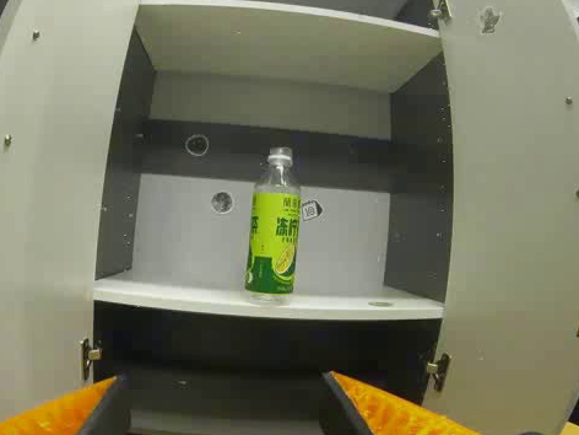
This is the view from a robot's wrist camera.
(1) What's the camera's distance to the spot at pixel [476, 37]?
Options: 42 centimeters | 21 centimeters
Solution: 42 centimeters
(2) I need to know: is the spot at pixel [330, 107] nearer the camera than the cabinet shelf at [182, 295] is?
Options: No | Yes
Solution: No
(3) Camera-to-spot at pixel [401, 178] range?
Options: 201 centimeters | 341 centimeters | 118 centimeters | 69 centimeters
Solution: 69 centimeters
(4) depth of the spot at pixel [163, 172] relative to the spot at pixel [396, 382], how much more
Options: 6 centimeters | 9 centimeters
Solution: 9 centimeters
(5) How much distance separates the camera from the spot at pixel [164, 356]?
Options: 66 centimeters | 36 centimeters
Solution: 66 centimeters
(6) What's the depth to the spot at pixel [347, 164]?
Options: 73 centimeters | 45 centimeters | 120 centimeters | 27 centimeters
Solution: 73 centimeters
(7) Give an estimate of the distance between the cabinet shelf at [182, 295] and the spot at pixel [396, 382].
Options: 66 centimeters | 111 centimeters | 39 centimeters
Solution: 39 centimeters
